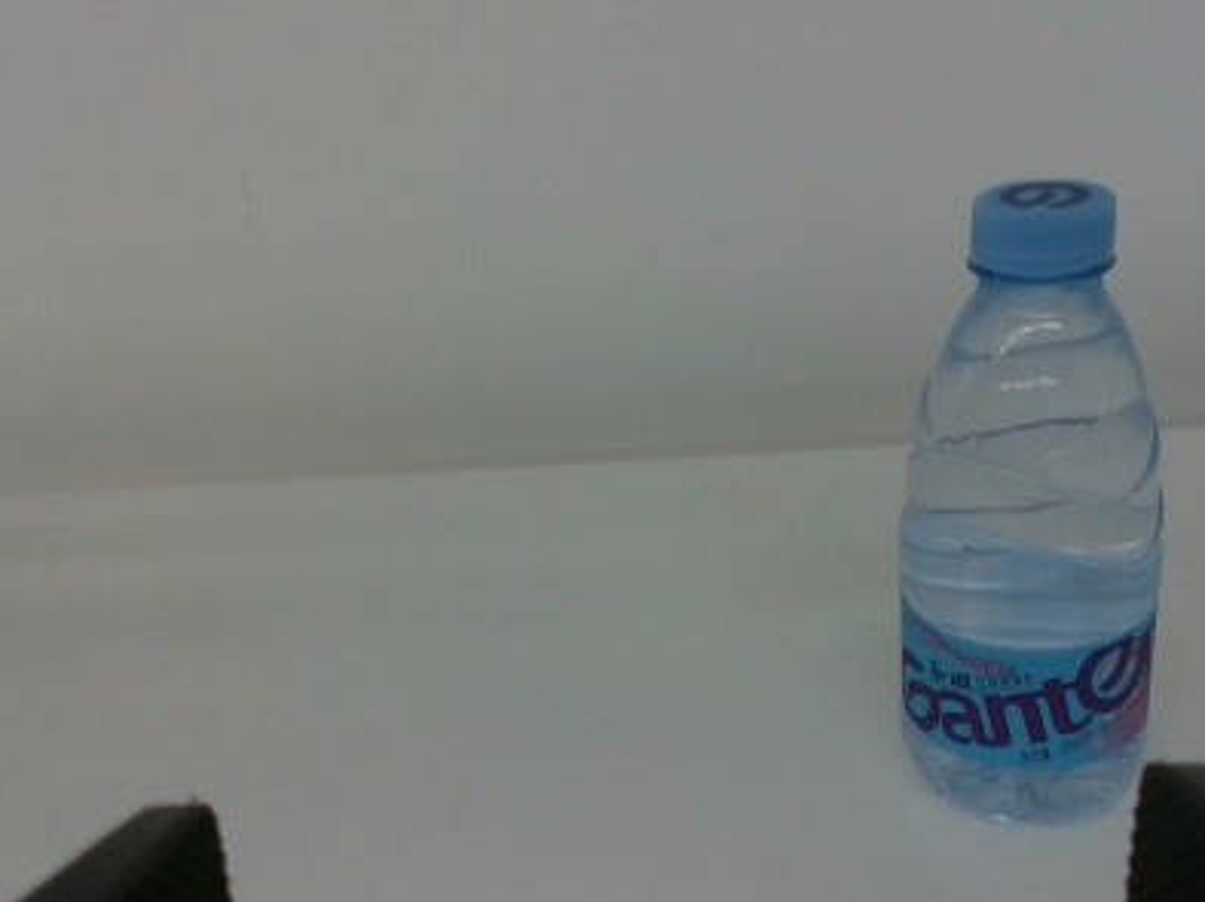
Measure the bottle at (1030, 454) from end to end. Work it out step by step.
Actual size ≈ 16.0 cm
Opposite edges: (1030, 181), (1030, 820)
Size in pixels = 820 - 181 = 639 px
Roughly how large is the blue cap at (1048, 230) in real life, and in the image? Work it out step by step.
Actual size ≈ 3.0 cm
Opposite edges: (974, 230), (1114, 230)
Size in pixels = 1114 - 974 = 140 px
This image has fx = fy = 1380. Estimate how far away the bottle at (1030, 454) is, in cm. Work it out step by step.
Depth = focal length × actual size / size in pixels = 1380 × 16.0 / 639 = 34.6 cm
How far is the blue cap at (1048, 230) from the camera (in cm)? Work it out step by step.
Depth = focal length × actual size / size in pixels = 1380 × 3.0 / 140 = 29.6 cm
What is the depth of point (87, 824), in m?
0.414
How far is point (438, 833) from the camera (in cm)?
39.8
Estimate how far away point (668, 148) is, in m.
0.599
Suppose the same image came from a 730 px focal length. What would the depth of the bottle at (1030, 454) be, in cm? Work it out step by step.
Depth = focal length × actual size / size in pixels = 730 × 16.0 / 639 = 18.3 cm
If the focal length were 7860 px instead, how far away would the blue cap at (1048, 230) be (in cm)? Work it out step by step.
Depth = focal length × actual size / size in pixels = 7860 × 3.0 / 140 = 168.4 cm
